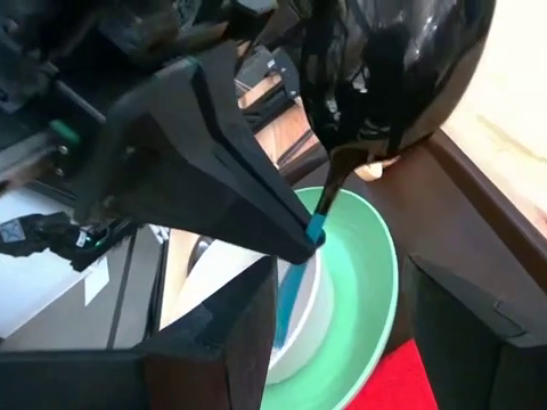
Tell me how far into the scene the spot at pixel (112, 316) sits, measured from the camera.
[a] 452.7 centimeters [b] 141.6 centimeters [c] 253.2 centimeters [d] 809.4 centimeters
[c]
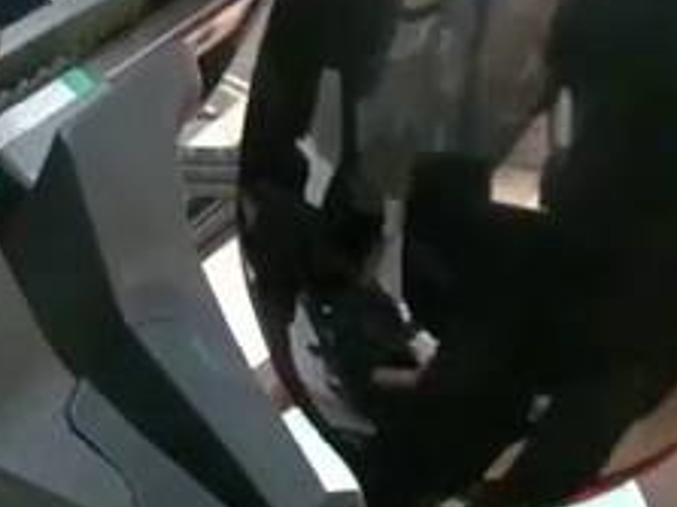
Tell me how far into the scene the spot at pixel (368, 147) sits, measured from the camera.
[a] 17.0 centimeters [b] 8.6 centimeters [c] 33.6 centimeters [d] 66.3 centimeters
[b]
